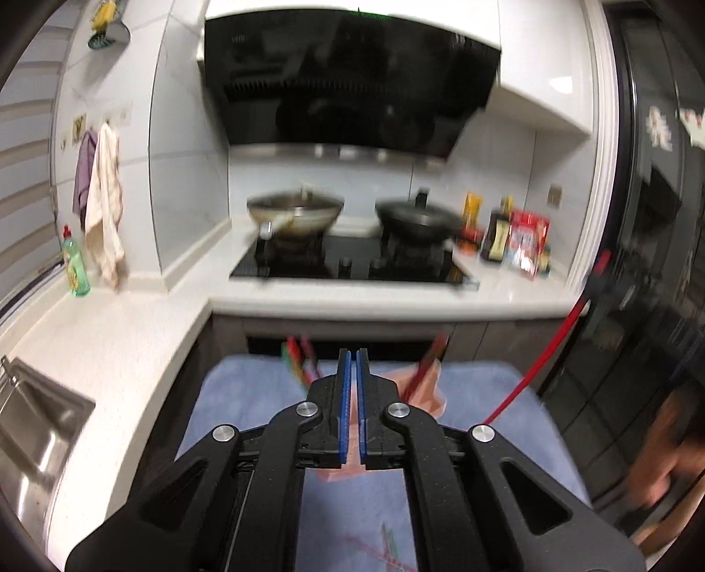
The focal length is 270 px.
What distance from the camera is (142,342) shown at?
43.0 centimetres

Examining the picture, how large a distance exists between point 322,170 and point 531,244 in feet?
2.996

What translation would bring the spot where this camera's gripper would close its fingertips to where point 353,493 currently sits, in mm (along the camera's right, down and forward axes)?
(1, 262, 174)

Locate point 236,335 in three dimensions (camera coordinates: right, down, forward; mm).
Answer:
(-321, 138, 686)

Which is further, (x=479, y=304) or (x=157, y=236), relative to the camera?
(x=479, y=304)

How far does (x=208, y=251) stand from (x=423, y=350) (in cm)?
79.4

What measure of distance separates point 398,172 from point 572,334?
1.038m

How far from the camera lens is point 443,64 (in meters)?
0.562

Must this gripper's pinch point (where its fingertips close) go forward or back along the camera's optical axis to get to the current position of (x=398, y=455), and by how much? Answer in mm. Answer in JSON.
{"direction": "back", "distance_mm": 67}

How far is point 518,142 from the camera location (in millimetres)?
1020

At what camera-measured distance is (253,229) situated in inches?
44.18

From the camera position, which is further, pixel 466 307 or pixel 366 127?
pixel 366 127

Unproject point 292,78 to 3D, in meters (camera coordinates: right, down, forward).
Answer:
(-0.177, -0.606, 0.606)

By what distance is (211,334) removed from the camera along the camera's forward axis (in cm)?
64.6

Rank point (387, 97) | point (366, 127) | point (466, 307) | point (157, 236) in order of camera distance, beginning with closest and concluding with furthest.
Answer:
point (157, 236) → point (466, 307) → point (387, 97) → point (366, 127)

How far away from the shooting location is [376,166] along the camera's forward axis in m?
1.058

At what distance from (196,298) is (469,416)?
0.674m

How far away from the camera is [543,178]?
3.319 feet

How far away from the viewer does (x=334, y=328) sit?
69.8 centimetres

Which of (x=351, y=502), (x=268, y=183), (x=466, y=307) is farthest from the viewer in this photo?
(x=268, y=183)

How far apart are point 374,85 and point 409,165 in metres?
0.466

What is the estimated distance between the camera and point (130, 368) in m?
0.362

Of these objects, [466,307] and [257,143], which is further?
[257,143]

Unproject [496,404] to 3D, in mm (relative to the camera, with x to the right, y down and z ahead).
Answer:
(296, 246, 464)

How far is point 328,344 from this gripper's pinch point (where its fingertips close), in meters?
0.613

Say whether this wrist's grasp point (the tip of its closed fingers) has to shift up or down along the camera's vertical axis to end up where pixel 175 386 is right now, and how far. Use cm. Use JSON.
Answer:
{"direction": "down", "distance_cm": 16.3}

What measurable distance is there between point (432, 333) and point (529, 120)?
104.5cm
